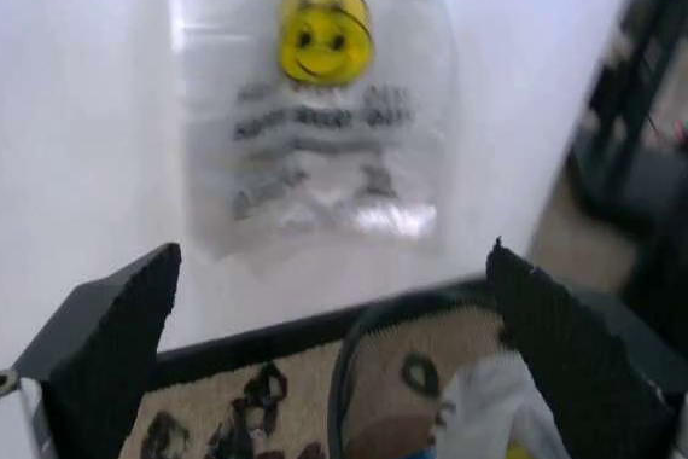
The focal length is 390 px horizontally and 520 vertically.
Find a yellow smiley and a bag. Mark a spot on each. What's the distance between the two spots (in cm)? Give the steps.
Yellow smiley: at (324, 34), depth ~ 40.8 cm
Bag: at (316, 73), depth ~ 42.3 cm
Offset in the image plane ~ 2.6 cm
Depth offset = 42.3 - 40.8 = 1.5 cm
Distance = sqrt(offset in the image plane**2 + depth offset**2) = sqrt(2.6**2 + 1.5**2) = 3.0 cm
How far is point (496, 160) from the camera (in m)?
0.625
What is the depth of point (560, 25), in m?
0.553
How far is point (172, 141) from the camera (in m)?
0.423
